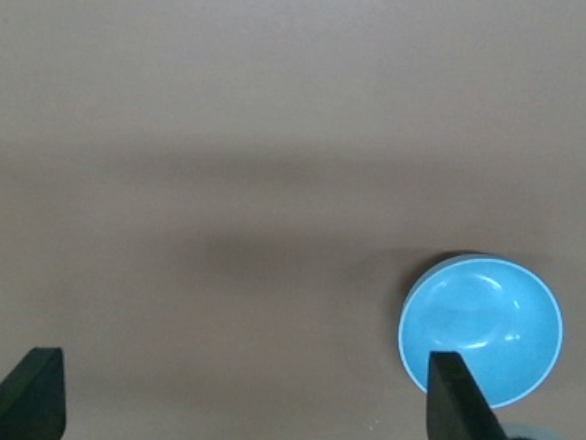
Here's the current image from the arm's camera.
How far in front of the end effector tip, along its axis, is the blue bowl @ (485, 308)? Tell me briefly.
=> The along-axis distance from the fingertips to the blue bowl @ (485, 308) works out to 0.37 meters.
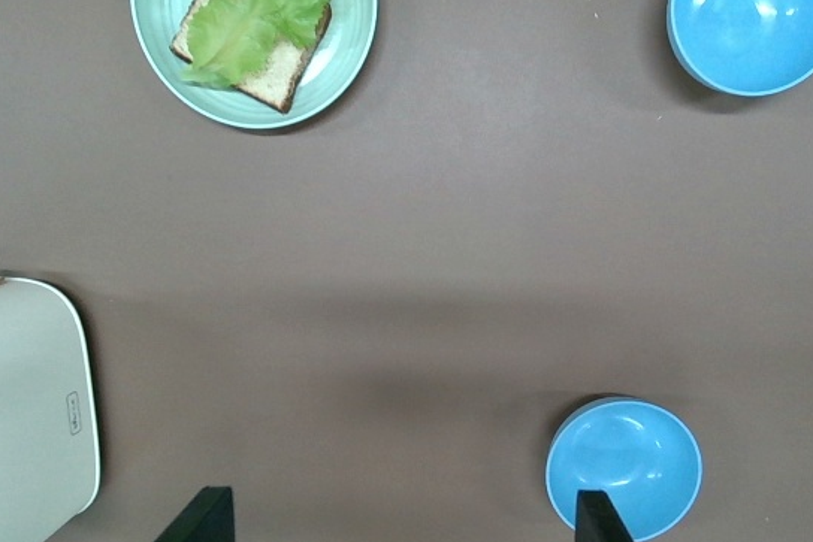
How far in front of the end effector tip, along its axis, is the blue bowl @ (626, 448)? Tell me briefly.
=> The along-axis distance from the fingertips to the blue bowl @ (626, 448) works out to 0.37 meters.
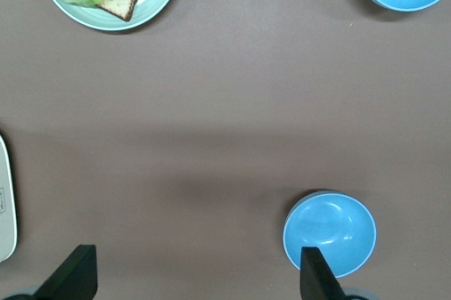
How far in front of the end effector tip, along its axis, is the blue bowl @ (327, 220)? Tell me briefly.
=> The along-axis distance from the fingertips to the blue bowl @ (327, 220) works out to 0.37 meters.
